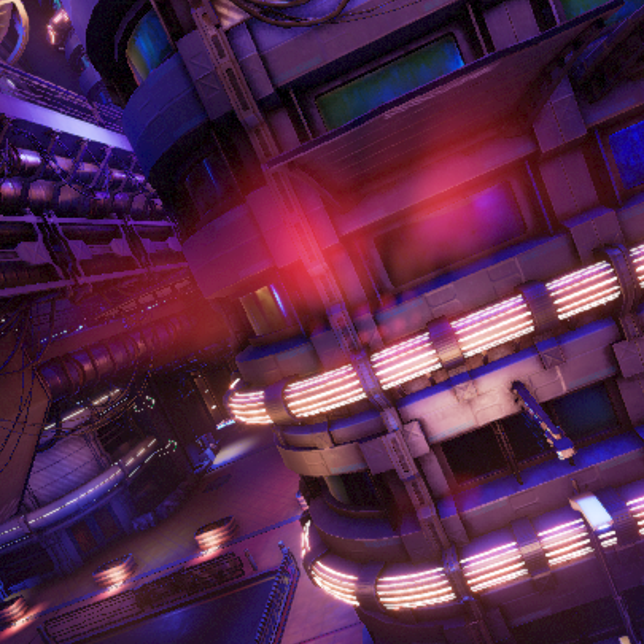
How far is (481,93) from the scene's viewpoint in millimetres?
6747

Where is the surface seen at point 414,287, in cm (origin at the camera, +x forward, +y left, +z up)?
(1048, -197, 73)

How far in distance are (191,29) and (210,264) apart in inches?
179

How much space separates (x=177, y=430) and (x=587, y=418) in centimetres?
3725

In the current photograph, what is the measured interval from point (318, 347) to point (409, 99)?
5842 mm

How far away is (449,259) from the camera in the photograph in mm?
10484

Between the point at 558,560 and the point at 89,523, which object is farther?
the point at 89,523

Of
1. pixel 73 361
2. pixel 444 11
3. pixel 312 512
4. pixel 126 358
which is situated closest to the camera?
pixel 444 11

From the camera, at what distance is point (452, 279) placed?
9956 mm

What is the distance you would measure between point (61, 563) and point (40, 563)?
5.83ft

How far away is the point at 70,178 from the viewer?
18.7 m

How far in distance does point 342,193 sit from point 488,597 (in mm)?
9226

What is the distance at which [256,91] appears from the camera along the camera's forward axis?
968 cm

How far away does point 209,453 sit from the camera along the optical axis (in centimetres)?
4383

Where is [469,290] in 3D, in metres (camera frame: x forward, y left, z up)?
(9.84, -2.97, 0.63)

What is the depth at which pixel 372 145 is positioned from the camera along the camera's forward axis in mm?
7295

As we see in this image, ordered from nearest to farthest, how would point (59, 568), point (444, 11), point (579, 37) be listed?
point (579, 37) < point (444, 11) < point (59, 568)

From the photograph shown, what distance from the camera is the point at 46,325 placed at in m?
43.3

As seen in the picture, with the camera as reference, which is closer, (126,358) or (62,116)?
(62,116)

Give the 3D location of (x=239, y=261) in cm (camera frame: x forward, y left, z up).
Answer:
(1068, 163, 124)

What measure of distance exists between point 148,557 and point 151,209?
19.7m

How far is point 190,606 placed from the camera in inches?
926

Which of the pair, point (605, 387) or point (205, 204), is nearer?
point (605, 387)
